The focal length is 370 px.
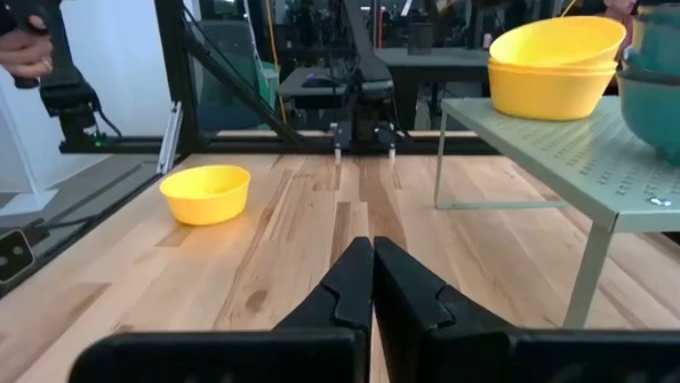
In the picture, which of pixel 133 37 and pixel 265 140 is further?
pixel 133 37

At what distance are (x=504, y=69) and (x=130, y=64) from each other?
10.870 feet

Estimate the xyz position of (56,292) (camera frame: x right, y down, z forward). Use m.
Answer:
(-0.281, 0.100, 0.364)

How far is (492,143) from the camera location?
320 millimetres

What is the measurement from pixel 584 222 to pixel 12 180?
3.129 metres

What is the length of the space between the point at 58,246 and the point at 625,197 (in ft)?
1.770

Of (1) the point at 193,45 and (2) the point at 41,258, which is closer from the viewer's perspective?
(2) the point at 41,258

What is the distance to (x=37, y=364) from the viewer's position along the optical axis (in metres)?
0.287

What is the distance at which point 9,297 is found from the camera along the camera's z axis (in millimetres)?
358

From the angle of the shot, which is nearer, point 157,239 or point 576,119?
point 576,119

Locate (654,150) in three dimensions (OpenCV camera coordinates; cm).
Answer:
(23.3, -3.1, 27.3)

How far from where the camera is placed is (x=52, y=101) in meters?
0.705

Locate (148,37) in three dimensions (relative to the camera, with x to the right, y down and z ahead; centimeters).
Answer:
(-159.9, -128.6, 305.1)

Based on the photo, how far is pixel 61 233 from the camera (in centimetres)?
44.8

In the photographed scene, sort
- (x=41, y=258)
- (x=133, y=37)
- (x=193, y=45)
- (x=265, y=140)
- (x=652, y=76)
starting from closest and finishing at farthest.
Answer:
(x=652, y=76) < (x=41, y=258) < (x=193, y=45) < (x=265, y=140) < (x=133, y=37)

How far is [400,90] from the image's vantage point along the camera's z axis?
110.0 centimetres

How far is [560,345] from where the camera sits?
3.5 centimetres

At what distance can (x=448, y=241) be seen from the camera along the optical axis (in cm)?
44.7

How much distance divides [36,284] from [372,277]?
44.3cm

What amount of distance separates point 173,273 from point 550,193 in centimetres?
54.2

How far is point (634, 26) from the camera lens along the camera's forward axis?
230 mm

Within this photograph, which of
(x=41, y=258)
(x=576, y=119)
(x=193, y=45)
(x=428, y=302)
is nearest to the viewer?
(x=428, y=302)

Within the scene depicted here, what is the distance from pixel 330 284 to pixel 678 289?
44.8 centimetres
